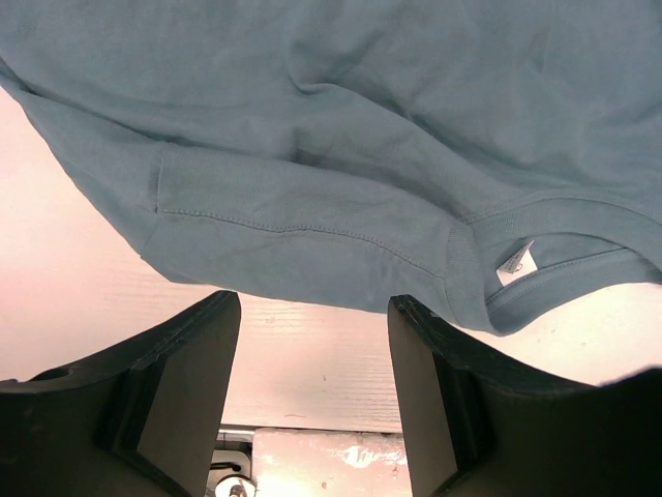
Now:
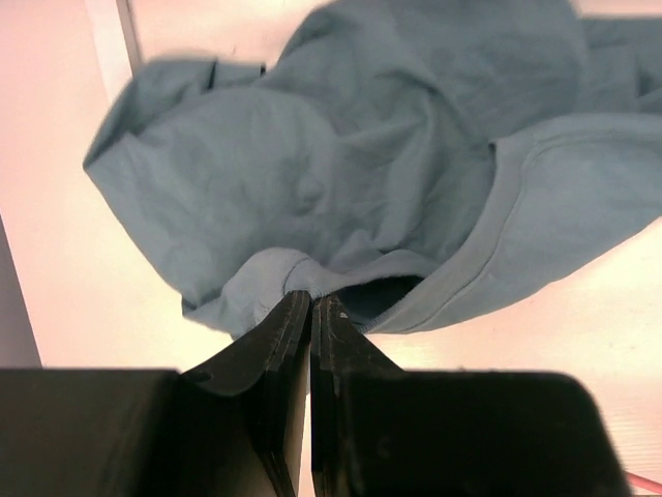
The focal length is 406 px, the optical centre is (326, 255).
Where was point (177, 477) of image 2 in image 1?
on the gripper
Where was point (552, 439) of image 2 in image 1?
on the gripper
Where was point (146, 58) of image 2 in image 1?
out of view
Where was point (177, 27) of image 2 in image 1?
out of view
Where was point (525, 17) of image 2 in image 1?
out of view
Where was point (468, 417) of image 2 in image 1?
on the gripper
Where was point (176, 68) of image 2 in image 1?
out of view
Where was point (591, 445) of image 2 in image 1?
on the gripper
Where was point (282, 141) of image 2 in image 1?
out of view
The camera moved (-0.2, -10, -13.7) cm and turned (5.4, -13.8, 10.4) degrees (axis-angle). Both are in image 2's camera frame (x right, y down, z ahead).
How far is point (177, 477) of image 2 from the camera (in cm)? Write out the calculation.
Same point in image 1: it moves with the camera, so can't triangulate
Estimated depth ~ 3.5 cm
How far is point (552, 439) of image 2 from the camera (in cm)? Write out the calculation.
Same point in image 1: it moves with the camera, so can't triangulate
Estimated depth ~ 3.1 cm
